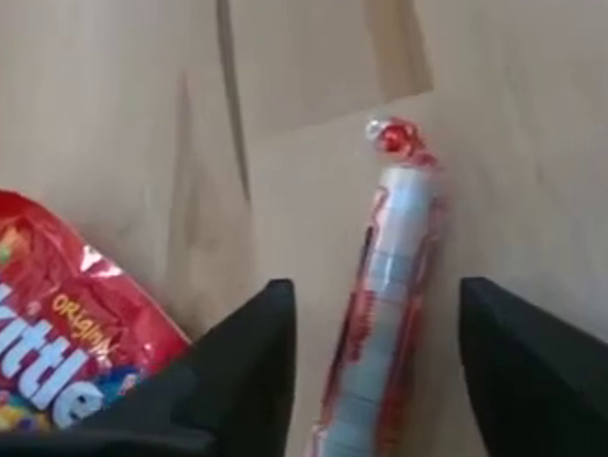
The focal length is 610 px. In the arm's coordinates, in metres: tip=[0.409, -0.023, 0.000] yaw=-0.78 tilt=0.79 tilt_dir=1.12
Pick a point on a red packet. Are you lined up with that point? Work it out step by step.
Red packet: at (47, 334)
Going straight down, the gripper lands at: (381, 303)
Gap right in the image ~ -0.071 m
Gap up in the image ~ -0.002 m
Image right, in the arm's axes = (cos(yaw), sin(yaw)) = (cos(-0.78), sin(-0.78)) = (0.711, -0.703)
Image up, in the arm's axes = (-sin(yaw), cos(yaw)) = (0.703, 0.711)
Move = gap right * image right + gap up * image up = -0.071 * (0.711, -0.703) + (-0.002) * (0.703, 0.711) = (-0.052, 0.048) m
New position = tip + move = (0.409, -0.023) + (-0.052, 0.048) = (0.357, 0.025) m
Distance to move = sqrt((-0.052)**2 + 0.048**2) = 0.071 m
Lined up (within 0.02 m)? 0.071 >= 0.02, so no
